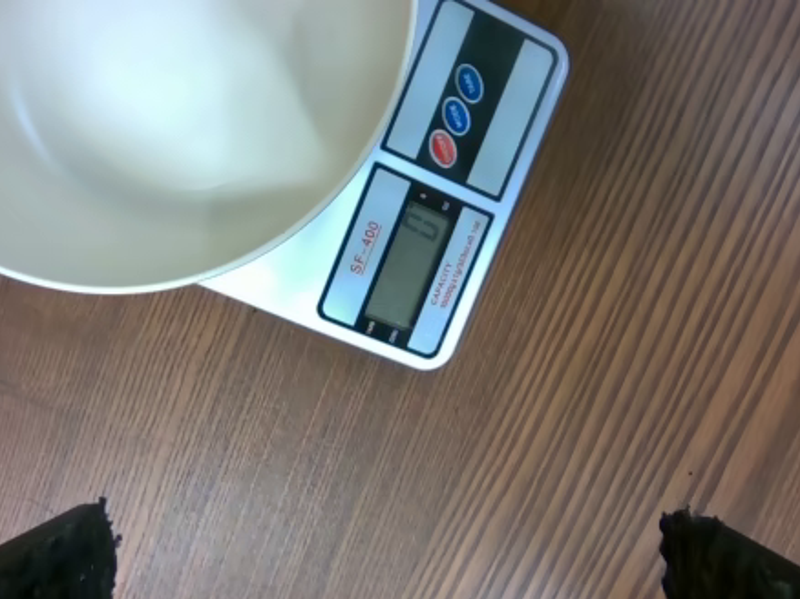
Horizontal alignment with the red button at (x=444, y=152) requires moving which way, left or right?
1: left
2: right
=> 2
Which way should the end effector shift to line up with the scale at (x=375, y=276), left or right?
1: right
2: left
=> 2
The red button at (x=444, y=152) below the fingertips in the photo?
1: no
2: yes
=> 1
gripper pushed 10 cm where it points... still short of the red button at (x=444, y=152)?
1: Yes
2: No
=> 1
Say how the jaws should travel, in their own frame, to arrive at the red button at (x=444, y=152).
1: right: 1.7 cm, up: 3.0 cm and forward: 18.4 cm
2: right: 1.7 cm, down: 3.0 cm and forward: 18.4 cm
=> 1
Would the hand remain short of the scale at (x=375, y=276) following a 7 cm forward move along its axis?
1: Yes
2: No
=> 1
